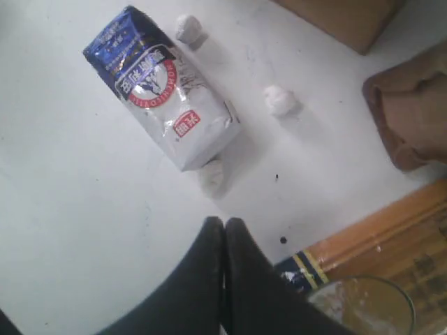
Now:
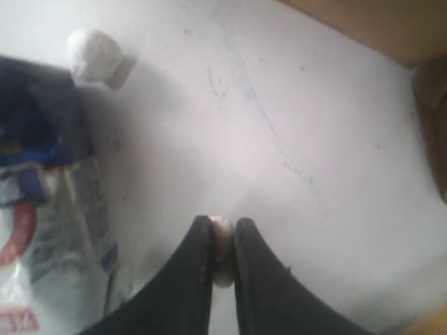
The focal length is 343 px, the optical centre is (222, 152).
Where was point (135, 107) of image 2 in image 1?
[203, 61]
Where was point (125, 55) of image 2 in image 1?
[203, 32]
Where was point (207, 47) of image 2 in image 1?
[247, 32]
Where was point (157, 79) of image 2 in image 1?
[217, 47]
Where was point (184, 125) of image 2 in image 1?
[228, 75]
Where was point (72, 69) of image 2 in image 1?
[175, 34]
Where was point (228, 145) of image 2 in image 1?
[251, 89]
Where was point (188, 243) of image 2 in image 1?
on the gripper
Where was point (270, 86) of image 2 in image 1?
[280, 57]
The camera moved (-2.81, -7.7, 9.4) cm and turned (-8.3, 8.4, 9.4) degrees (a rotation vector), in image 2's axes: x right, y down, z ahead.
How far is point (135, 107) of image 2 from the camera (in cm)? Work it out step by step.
Same point in image 1: (203, 61)
Lens distortion: small
Without the rotation = (203, 61) rotated by (8.3, -8.4, -9.4) degrees = (129, 12)
Parallax in y = 12 − 107 = -95 px
Pixels from centre = 12 − 152 = -140 px
Depth = (focal length × move down − pixels from centre × move ahead) / parallax = (343 × (-7.7) − (-140) × 9.4) / (-95) = (-2641.1 − (-1316)) / (-95) = -1325.1 / (-95) = 13.9 cm
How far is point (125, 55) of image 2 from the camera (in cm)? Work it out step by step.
Same point in image 1: (203, 32)
Lens distortion: small
Without the rotation = (203, 32) rotated by (8.3, -8.4, -9.4) degrees = (123, -21)
Parallax in y = -21 − 55 = -76 px
Pixels from centre = -21 − 152 = -173 px
Depth = (focal length × move down − pixels from centre × move ahead) / parallax = (343 × (-7.7) − (-173) × 9.4) / (-76) = (-2641.1 − (-1626.2)) / (-76) = -1014.9 / (-76) = 13.4 cm
